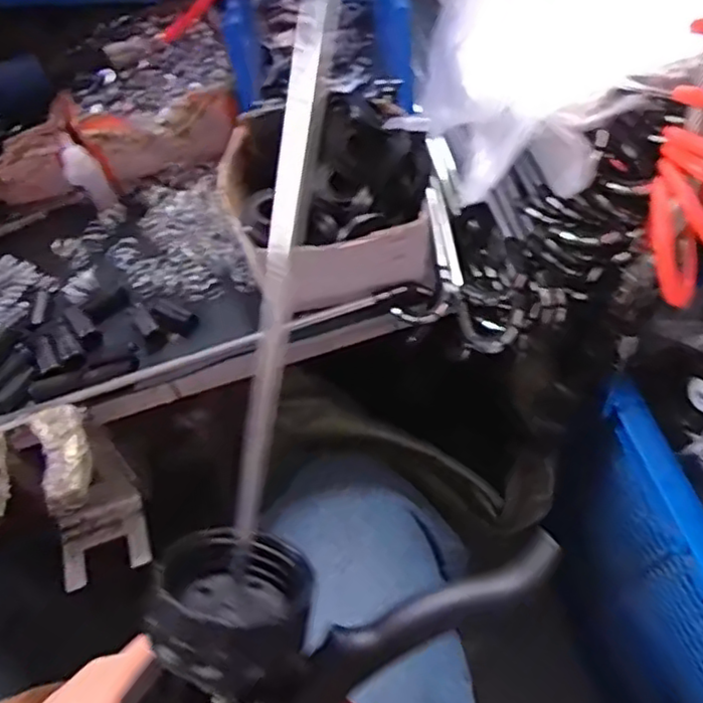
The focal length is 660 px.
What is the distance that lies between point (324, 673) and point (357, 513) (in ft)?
0.76

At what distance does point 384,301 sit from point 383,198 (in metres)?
0.08

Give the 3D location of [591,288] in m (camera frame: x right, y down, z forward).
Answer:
(0.184, -0.049, 0.492)

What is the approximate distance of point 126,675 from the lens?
1.024 ft

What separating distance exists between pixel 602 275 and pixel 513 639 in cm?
50.4

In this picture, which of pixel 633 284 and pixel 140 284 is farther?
pixel 140 284

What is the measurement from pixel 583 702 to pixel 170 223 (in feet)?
2.28

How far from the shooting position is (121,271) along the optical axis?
1.763ft

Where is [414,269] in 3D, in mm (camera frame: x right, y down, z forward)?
(48, -64, 493)

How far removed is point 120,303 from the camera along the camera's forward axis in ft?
1.71

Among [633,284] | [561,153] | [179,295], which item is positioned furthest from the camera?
[179,295]

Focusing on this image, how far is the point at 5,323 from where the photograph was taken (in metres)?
0.51

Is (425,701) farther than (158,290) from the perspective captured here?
No

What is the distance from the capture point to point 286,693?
0.31 m

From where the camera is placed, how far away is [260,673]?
274 millimetres

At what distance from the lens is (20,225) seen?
566 mm

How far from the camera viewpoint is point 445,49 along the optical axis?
0.52 m

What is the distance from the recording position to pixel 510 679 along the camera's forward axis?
31.88 inches

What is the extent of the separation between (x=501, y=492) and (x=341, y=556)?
0.19 metres

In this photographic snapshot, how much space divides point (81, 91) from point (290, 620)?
475mm

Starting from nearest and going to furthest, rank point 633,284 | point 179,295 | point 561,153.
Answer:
point 561,153, point 633,284, point 179,295

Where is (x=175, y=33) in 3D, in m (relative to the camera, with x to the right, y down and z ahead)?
(-0.153, -0.280, 0.567)

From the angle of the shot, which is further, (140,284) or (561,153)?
(140,284)
